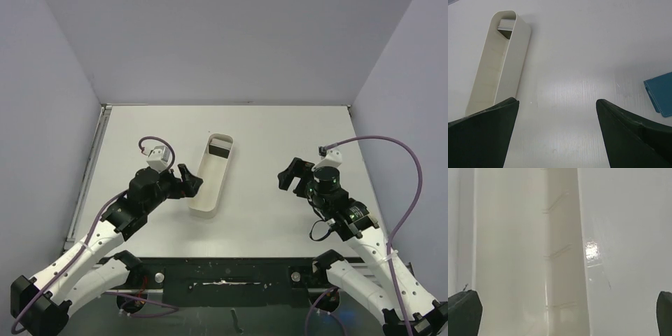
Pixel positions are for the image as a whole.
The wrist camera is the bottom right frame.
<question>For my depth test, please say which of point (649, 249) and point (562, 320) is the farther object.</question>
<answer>point (649, 249)</answer>
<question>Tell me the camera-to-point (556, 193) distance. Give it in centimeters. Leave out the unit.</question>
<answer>35.5</answer>
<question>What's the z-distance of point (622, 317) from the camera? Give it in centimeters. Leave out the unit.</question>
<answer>38.9</answer>
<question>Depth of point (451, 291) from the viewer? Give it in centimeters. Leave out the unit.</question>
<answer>30.7</answer>
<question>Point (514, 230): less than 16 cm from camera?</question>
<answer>No.</answer>
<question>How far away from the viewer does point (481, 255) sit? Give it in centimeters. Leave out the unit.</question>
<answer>33.0</answer>
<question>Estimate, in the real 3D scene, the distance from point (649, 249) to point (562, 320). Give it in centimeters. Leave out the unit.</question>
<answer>17.6</answer>
